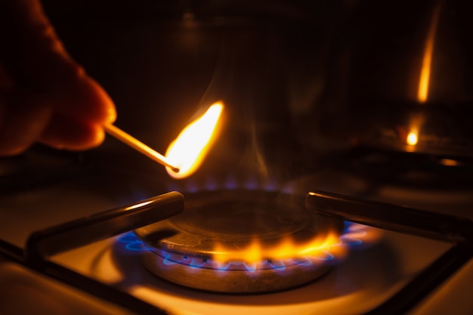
* **distance the wooden matchstick at (x=138, y=146) to pixel (x=14, y=77):** 0.064 m
* **proximity winner pixel (x=14, y=77) vs pixel (x=165, y=233):** Pixel (x=165, y=233)
* **true distance pixel (x=369, y=17) to the burner ring with holes at (x=234, y=235):** 0.161 m
* **closest to lens, pixel (x=369, y=17) or pixel (x=400, y=253):** Pixel (x=400, y=253)
* **the wooden matchstick depth estimate:** 0.297 m
